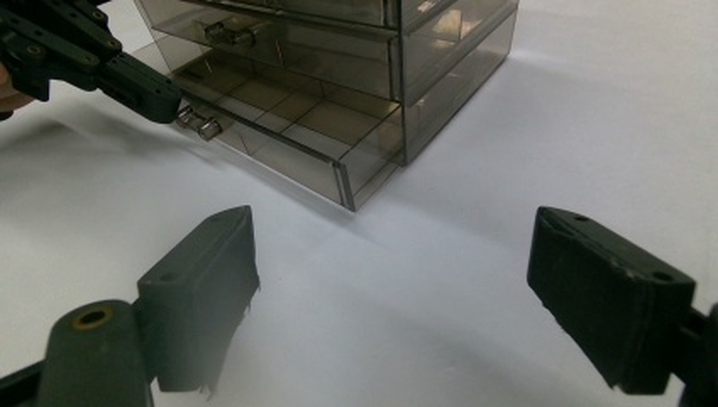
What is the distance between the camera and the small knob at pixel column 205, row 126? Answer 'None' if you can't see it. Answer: 208 millimetres
